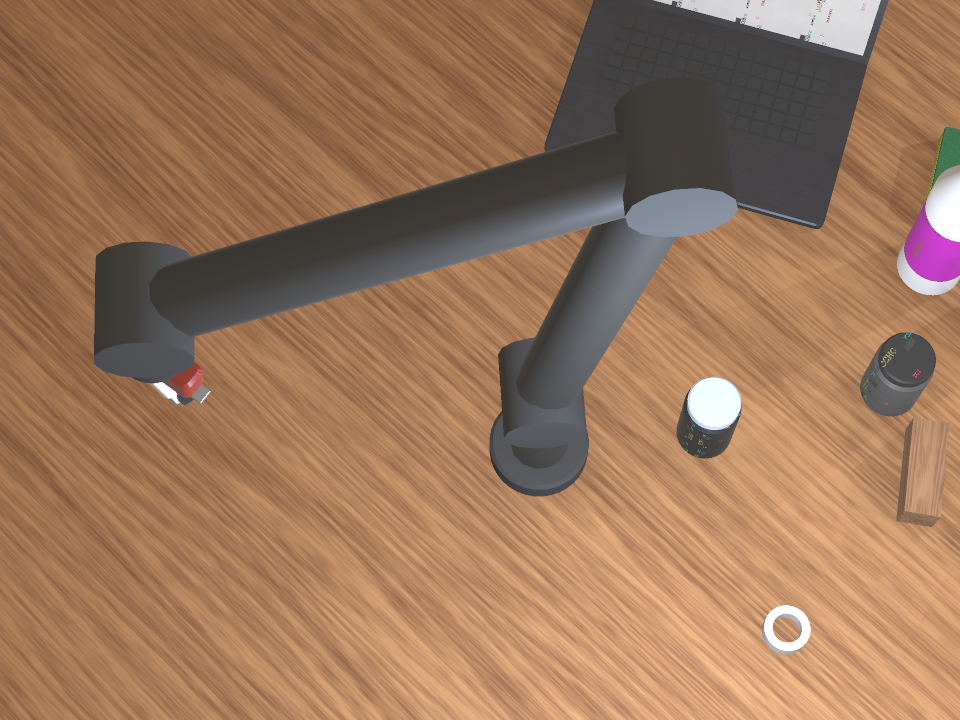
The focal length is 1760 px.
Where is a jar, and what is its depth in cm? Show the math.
Location: (709, 417)
Edges: (682, 408), (735, 426)
Apparent size = √((735 − 682)² + (426 − 408)²) = 56 px
Physical size ≈ 6.0 cm
Depth = focal length × physical size / apparent size = 1760 × 6.0 / 56 = 188.6 cm
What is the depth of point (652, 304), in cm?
205.5
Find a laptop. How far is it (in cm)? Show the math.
Location: (760, 73)
Edges: (581, 36), (853, 115)
Apparent size = √((853 − 581)² + (115 − 36)²) = 283 px
Physical size ≈ 34.7 cm
Depth = focal length × physical size / apparent size = 1760 × 34.7 / 283 = 215.8 cm
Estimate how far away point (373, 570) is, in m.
1.947
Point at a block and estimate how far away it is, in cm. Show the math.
Location: (923, 472)
Edges: (917, 524), (928, 420)
Apparent size = √((928 − 917)² + (524 − 420)²) = 105 px
Physical size ≈ 11.6 cm
Depth = focal length × physical size / apparent size = 1760 × 11.6 / 105 = 194.4 cm
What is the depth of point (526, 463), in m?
1.945
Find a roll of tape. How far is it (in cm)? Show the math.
Location: (797, 619)
Edges: (769, 647), (802, 613)
Apparent size = √((802 − 769)² + (647 − 613)²) = 47 px
Physical size ≈ 5.3 cm
Depth = focal length × physical size / apparent size = 1760 × 5.3 / 47 = 198.5 cm
